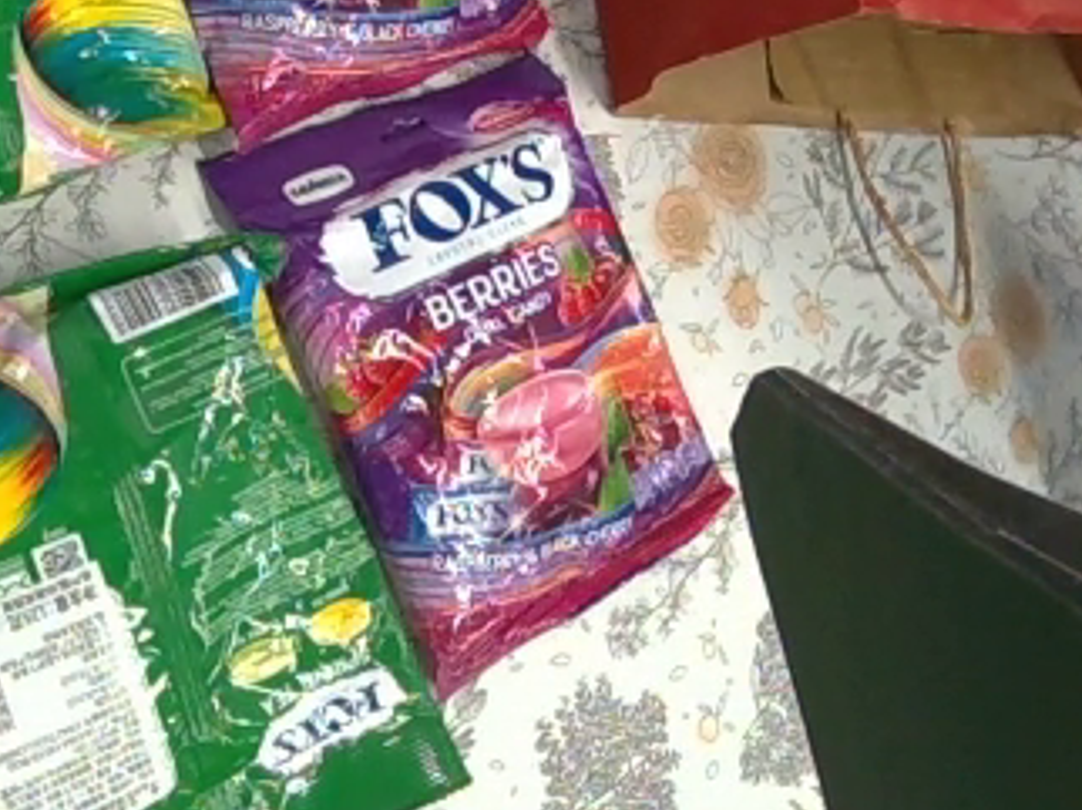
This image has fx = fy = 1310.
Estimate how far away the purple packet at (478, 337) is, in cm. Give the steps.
True size ≈ 17.2 cm
Edge pixels: (375, 111), (597, 597)
Size in the image = √((597 - 375)² + (597 - 111)²) = 534 px
Distance from the camera = focal length × true size / size in the image = 1310 × 17.2 / 534 = 42.2 cm
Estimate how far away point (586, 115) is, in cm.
48.0
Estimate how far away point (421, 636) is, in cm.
38.6
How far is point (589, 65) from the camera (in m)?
0.487
